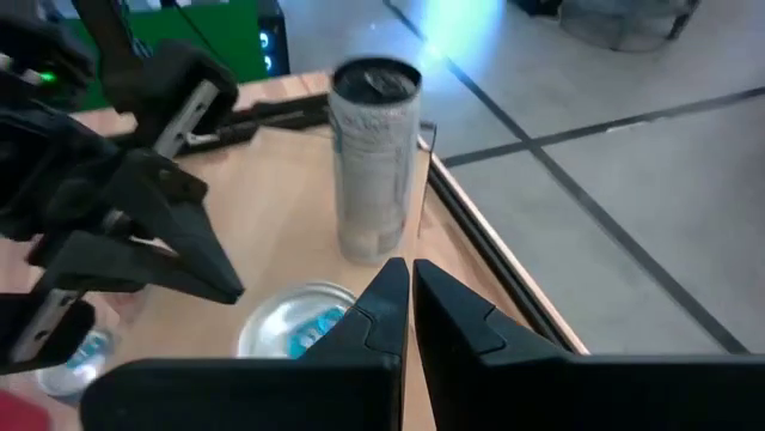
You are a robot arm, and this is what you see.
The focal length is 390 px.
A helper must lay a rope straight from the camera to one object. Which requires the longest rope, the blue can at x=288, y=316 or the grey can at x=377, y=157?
the grey can

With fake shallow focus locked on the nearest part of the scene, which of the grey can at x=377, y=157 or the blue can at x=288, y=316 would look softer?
the grey can

